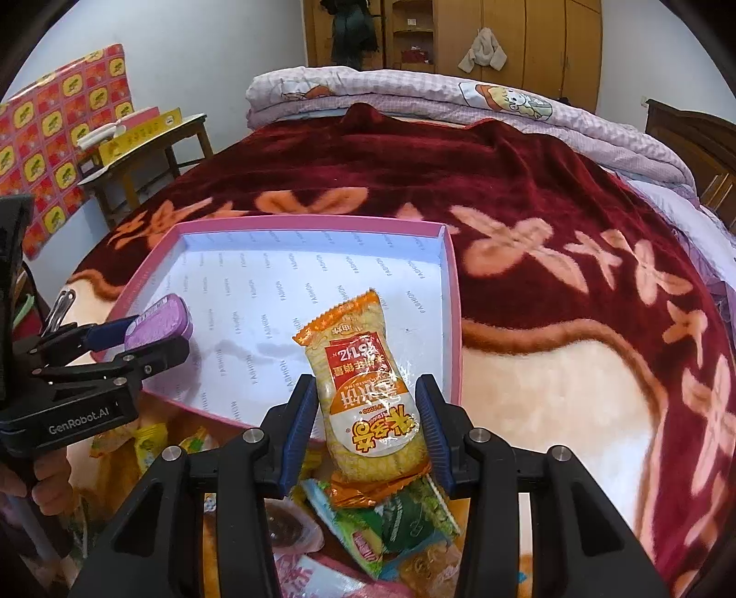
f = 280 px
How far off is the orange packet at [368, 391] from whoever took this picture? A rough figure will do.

11 cm.

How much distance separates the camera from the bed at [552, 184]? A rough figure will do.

39 cm.

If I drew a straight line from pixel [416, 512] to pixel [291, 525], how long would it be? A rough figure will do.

6 cm.

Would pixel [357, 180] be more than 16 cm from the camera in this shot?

Yes.

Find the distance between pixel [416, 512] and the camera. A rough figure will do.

10 cm.

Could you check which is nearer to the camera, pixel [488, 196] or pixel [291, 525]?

Pixel [291, 525].

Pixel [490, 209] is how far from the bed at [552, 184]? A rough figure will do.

22 cm.

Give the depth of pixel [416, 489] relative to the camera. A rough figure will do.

11 cm.

